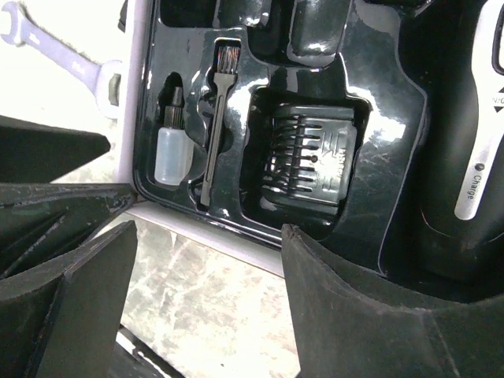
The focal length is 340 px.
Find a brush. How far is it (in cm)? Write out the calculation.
Location: (229, 51)
Opposite edges: (202, 204), (230, 46)
Size in pixels = sqrt((230 - 202)^2 + (204 - 46)^2) = 160 px
True size ≈ 8.1 cm
Depth = focal length * true size / size in pixels = 340 * 8.1 / 160 = 17.2 cm
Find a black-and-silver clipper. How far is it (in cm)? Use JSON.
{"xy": [484, 167], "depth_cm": 11.5}
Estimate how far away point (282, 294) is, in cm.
21.8
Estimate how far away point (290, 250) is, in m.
0.130
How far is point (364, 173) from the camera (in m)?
0.139
